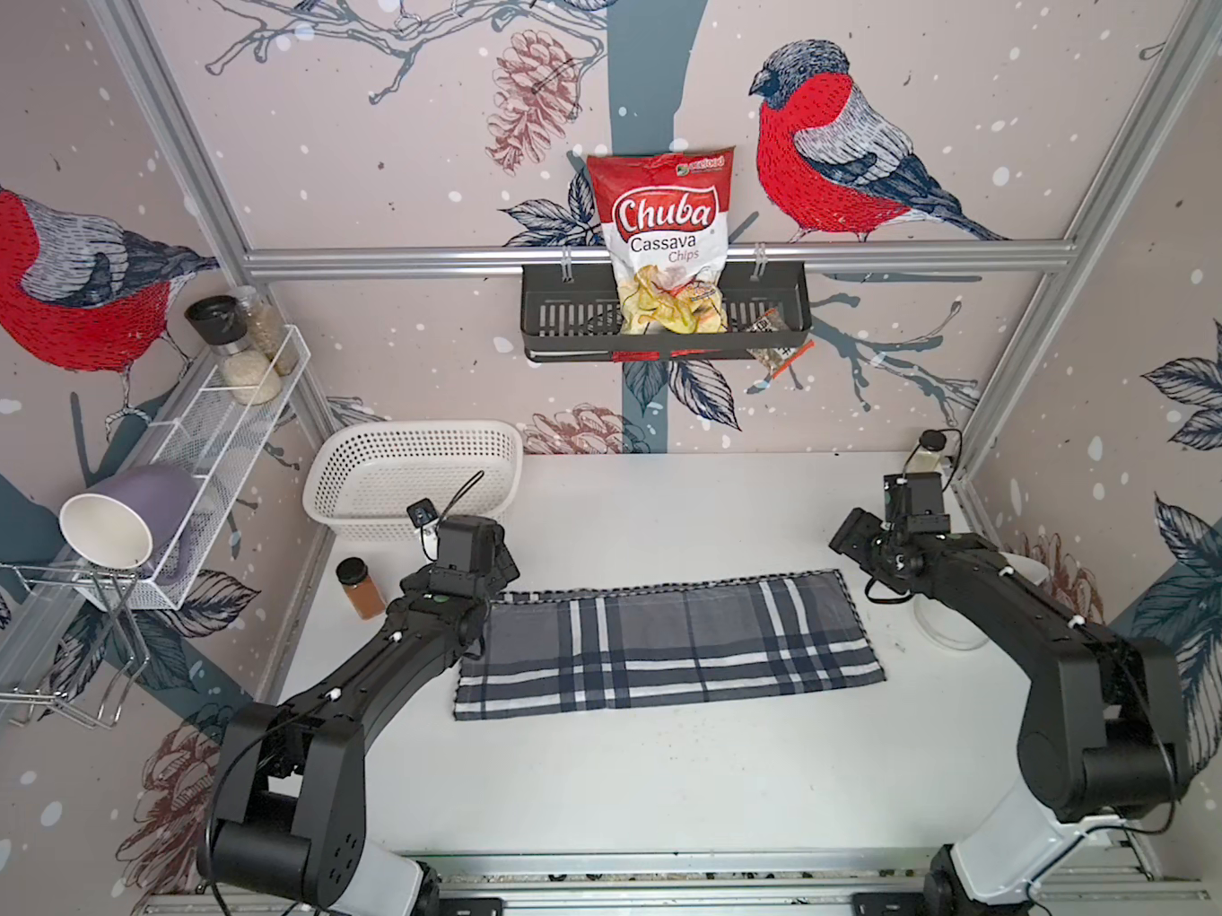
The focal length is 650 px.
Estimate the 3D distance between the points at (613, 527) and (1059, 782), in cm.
75.7
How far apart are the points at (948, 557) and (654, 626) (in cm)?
46.9
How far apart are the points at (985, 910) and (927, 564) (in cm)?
33.9
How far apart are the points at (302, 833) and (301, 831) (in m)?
0.002
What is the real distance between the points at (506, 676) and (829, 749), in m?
0.459
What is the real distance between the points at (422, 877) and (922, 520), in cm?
65.7
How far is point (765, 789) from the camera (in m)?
0.856
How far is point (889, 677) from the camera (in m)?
0.956
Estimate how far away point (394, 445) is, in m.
1.226
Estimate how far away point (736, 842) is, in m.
0.843
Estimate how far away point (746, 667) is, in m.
0.970
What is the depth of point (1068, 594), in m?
1.002
